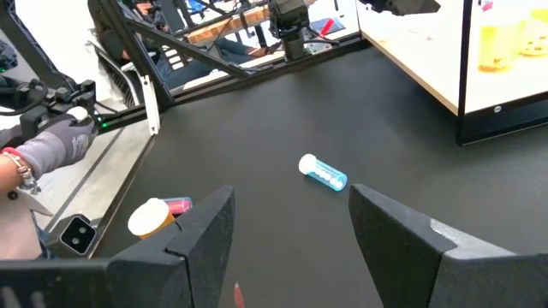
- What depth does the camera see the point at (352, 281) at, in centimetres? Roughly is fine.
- 25 cm
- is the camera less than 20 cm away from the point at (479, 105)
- No
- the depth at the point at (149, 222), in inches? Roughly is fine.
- 12 in
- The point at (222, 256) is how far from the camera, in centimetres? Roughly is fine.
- 9 cm
